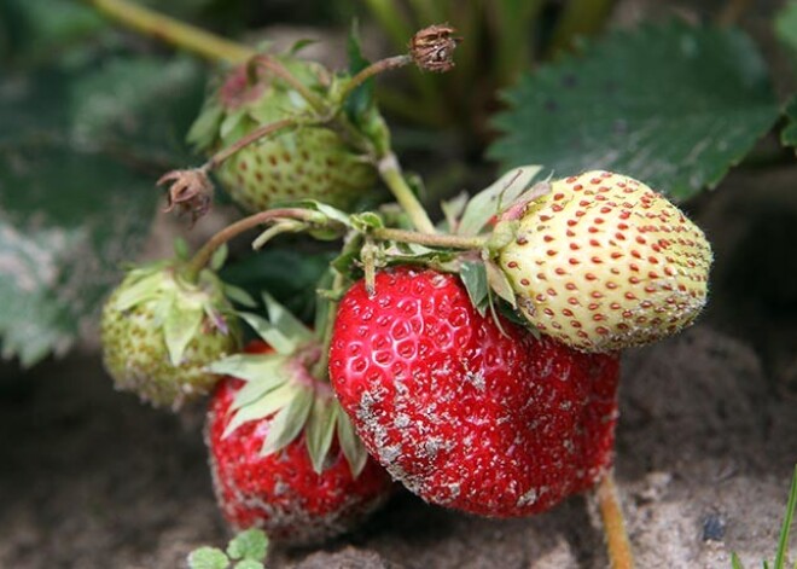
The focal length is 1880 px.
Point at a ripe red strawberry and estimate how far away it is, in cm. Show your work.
Location: (470, 398)
Endpoints: (337, 323), (603, 470)
Span in the image = sqrt((603 - 337)**2 + (470 - 323)**2) = 304 px
Actual span ~ 3.9 cm
Depth = focal length * actual span / span in the image = 1880 * 3.9 / 304 = 24.1 cm
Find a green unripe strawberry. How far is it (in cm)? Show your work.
Location: (608, 263)
Endpoints: (501, 249), (707, 280)
Span in the image = sqrt((707 - 501)**2 + (280 - 249)**2) = 208 px
Actual span ~ 2.5 cm
Depth = focal length * actual span / span in the image = 1880 * 2.5 / 208 = 22.6 cm
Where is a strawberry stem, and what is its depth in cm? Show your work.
Location: (244, 227)
Endpoints: (188, 261), (318, 212)
Span in the image = sqrt((318 - 188)**2 + (261 - 212)**2) = 139 px
Actual span ~ 1.9 cm
Depth = focal length * actual span / span in the image = 1880 * 1.9 / 139 = 25.7 cm
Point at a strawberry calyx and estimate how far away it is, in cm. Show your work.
Location: (289, 389)
Endpoints: (240, 314), (354, 476)
Span in the image = sqrt((354 - 240)**2 + (476 - 314)**2) = 198 px
Actual span ~ 2.7 cm
Depth = focal length * actual span / span in the image = 1880 * 2.7 / 198 = 25.6 cm
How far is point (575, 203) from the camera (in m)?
0.235
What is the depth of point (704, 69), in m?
0.307
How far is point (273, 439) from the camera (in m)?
0.250
